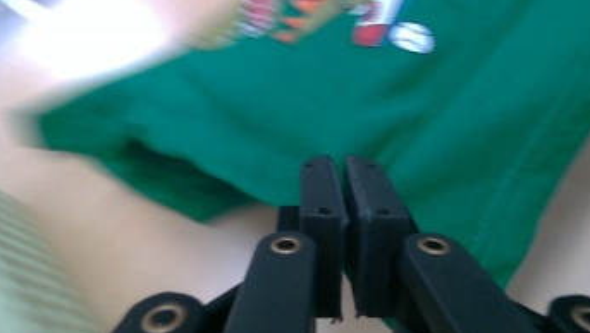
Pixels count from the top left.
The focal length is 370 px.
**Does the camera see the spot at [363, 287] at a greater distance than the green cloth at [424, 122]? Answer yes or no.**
no

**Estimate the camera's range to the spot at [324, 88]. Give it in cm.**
Maybe 25.5 cm.

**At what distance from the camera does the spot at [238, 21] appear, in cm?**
It's roughly 36.8 cm from the lens.

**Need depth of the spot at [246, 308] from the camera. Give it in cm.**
I'd estimate 5.7 cm.

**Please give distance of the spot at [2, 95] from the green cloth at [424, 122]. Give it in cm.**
Roughly 40.1 cm.

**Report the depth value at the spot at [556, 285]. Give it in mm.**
219 mm.

